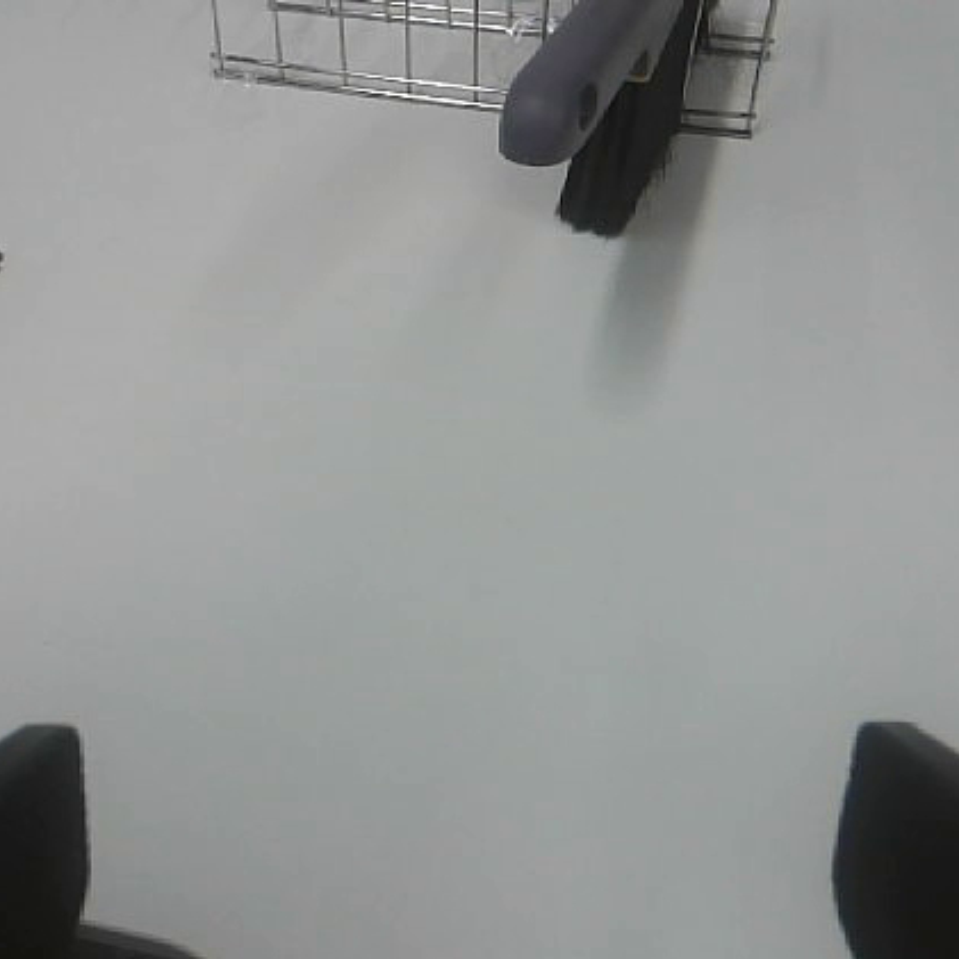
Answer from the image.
Estimate how far the brush handle at <607, 44> sits to the left or right of the gripper tips.
(1) right: 0.06 m (2) left: 0.06 m
Answer: (1) right: 0.06 m
Which way in the onboard image, up or down, gets the tool pointing at the brush handle at <607, 44>?
(1) down (2) up
Answer: (2) up
Along the approach direction, how far is the brush handle at <607, 44> past the fingertips?
(1) 0.22 m (2) 0.32 m
Answer: (2) 0.32 m
